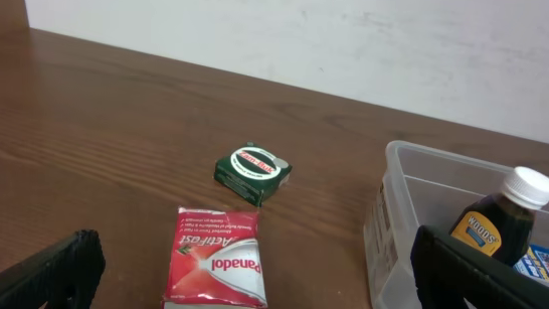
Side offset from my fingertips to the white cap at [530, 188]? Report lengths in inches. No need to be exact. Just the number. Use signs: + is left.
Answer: -8
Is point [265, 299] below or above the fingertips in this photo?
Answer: below
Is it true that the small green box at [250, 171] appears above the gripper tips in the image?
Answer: yes
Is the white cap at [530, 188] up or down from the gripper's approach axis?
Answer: down
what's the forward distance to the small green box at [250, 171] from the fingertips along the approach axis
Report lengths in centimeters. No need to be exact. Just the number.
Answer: 22
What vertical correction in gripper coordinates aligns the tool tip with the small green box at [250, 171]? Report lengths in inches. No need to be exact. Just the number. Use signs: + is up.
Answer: -5
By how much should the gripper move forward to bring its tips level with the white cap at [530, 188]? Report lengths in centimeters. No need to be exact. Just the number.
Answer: 13
